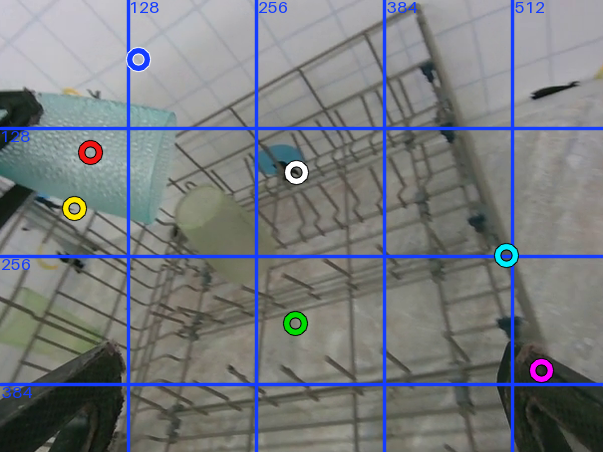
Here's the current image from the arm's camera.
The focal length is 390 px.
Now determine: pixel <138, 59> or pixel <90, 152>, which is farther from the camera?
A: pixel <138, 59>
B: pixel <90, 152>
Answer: A
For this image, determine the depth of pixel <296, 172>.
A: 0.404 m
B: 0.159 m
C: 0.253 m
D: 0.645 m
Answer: D
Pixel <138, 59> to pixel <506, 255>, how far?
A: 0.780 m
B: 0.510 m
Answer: B
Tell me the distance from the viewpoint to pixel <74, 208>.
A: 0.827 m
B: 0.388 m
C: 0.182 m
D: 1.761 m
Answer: A
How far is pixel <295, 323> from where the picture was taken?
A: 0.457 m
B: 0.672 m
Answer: A
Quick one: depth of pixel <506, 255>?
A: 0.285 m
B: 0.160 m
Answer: A
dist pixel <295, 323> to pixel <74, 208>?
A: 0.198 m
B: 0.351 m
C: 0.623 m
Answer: C
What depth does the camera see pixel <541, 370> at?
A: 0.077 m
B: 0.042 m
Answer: A
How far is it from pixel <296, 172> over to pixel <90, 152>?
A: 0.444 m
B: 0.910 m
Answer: A
